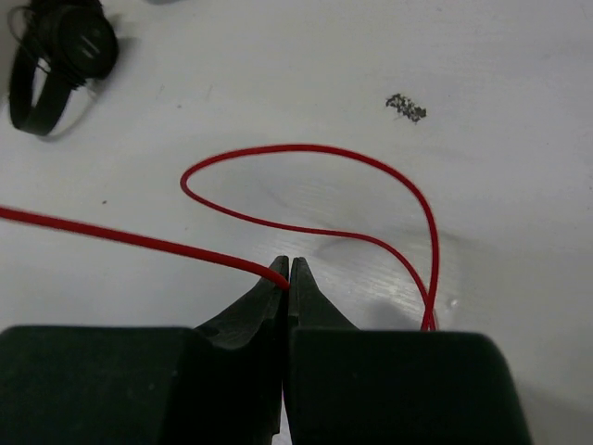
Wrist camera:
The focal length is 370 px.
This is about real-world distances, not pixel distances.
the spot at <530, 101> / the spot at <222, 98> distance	22.4 cm
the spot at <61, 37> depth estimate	34.3 cm
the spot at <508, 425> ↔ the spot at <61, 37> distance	44.3 cm
